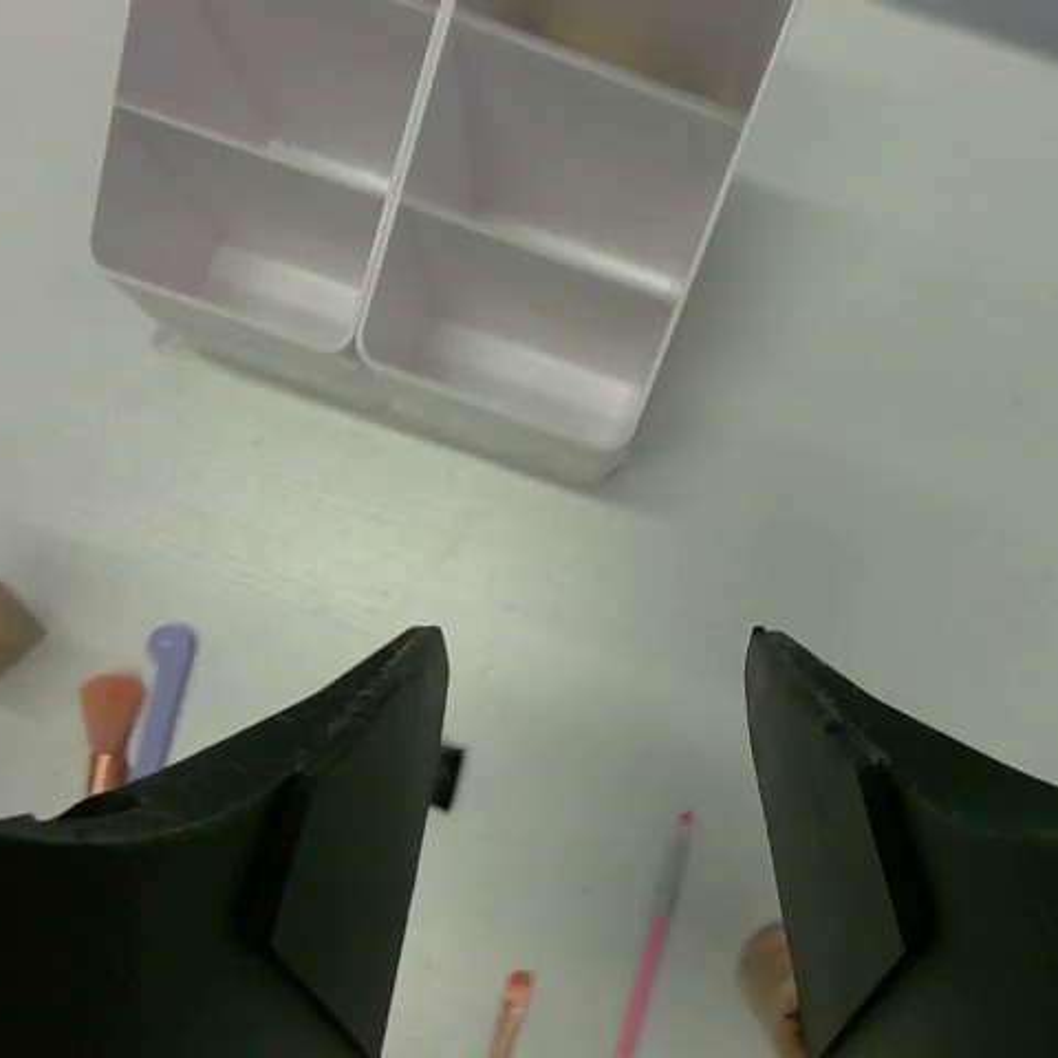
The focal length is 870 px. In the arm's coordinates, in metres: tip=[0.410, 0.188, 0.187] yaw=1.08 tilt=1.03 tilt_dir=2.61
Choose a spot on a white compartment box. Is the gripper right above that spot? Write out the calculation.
White compartment box: pixel (424, 199)
Where the gripper would land: (571, 663)
Gap right in the picture: about -0.050 m
Gap up in the picture: about 0.150 m
Picture right, in the arm's axes = (cos(yaw), sin(yaw)) = (cos(1.08), sin(1.08)) = (0.471, 0.882)
Picture up, in the arm's axes = (-sin(yaw), cos(yaw)) = (-0.882, 0.471)
Move = gap right * picture right + gap up * picture up = -0.050 * (0.471, 0.882) + 0.150 * (-0.882, 0.471) = (-0.156, 0.027) m
New position = tip + move = (0.410, 0.188) + (-0.156, 0.027) = (0.254, 0.215) m
Length of the move = sqrt((-0.156)^2 + 0.027^2) = 0.158 m
Lined up (within 0.02 m)? 0.158 >= 0.02, so no
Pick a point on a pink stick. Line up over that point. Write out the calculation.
Pink stick: pixel (655, 948)
Where the gripper would land: (571, 663)
Gap right in the picture: about 0.031 m
Gap up in the picture: about -0.106 m
Picture right, in the arm's axes = (cos(yaw), sin(yaw)) = (cos(1.08), sin(1.08)) = (0.471, 0.882)
Picture up, in the arm's axes = (-sin(yaw), cos(yaw)) = (-0.882, 0.471)
Move = gap right * picture right + gap up * picture up = 0.031 * (0.471, 0.882) + (-0.106) * (-0.882, 0.471) = (0.108, -0.023) m
New position = tip + move = (0.410, 0.188) + (0.108, -0.023) = (0.518, 0.165) m
Length of the move = sqrt(0.108^2 + (-0.023)^2) = 0.110 m
Lined up before moving (within 0.02 m)? 0.110 >= 0.02, so no
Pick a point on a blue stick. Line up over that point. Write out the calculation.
Blue stick: pixel (164, 684)
Where the gripper would land: (571, 663)
Gap right in the picture: about -0.154 m
Gap up in the picture: about -0.007 m
Picture right, in the arm's axes = (cos(yaw), sin(yaw)) = (cos(1.08), sin(1.08)) = (0.471, 0.882)
Picture up, in the arm's axes = (-sin(yaw), cos(yaw)) = (-0.882, 0.471)
Move = gap right * picture right + gap up * picture up = -0.154 * (0.471, 0.882) + (-0.007) * (-0.882, 0.471) = (-0.066, -0.139) m
New position = tip + move = (0.410, 0.188) + (-0.066, -0.139) = (0.344, 0.049) m
Length of the move = sqrt((-0.066)^2 + (-0.139)^2) = 0.154 m
Lined up before moving (within 0.02 m)? 0.154 >= 0.02, so no
